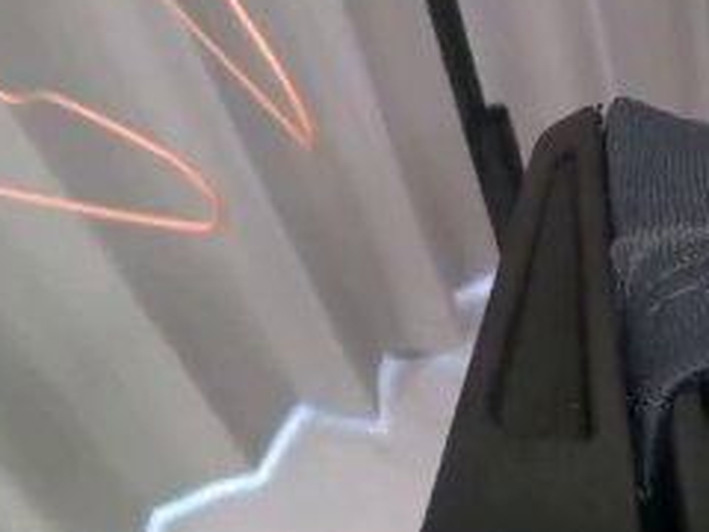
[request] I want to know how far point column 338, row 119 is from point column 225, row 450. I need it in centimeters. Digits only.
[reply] 51.2
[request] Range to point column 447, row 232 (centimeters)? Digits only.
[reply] 147.9
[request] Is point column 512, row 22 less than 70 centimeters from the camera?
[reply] No.
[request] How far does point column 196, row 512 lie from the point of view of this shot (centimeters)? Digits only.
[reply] 148.7
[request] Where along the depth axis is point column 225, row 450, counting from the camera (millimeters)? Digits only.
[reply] 1462
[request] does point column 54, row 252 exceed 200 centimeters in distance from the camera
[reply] No.
